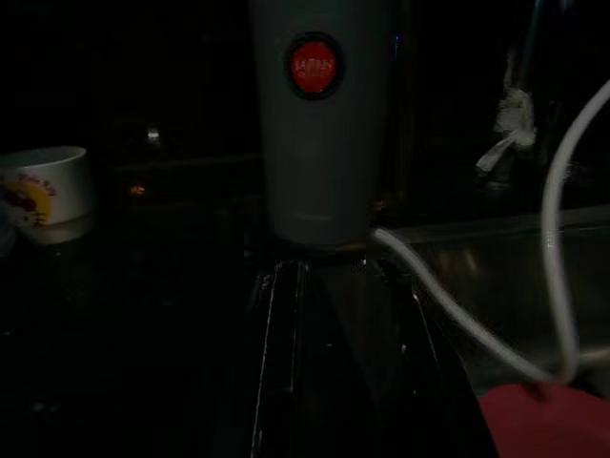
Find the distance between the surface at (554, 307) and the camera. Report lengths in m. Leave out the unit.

0.300

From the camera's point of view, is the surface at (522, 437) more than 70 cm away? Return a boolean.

False

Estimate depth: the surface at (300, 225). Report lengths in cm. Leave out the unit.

35.9

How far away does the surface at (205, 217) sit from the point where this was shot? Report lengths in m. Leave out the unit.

0.433

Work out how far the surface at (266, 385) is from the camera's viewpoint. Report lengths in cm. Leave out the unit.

6.1

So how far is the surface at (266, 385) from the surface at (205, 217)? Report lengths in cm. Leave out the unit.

38.8

